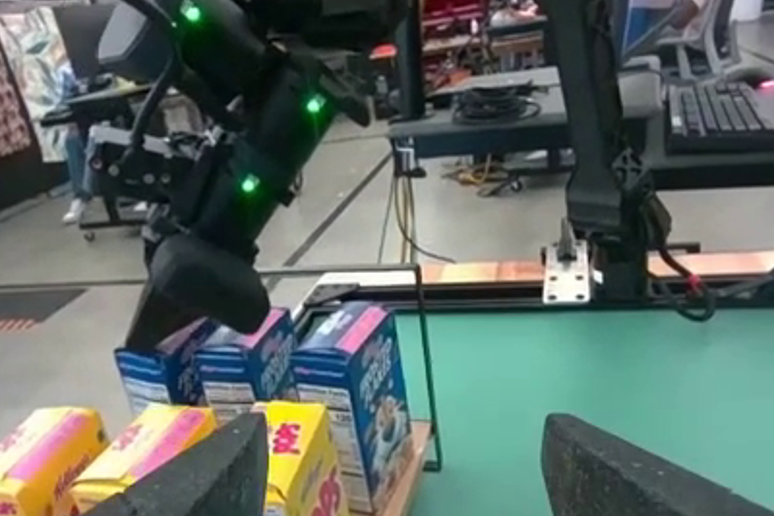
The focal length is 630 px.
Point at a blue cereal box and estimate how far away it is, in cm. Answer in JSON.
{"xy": [347, 360], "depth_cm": 36.4}
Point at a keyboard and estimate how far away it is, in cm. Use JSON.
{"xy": [716, 120], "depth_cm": 101.6}
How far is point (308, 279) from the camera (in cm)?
326.5
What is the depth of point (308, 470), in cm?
29.1
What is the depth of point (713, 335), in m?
0.612
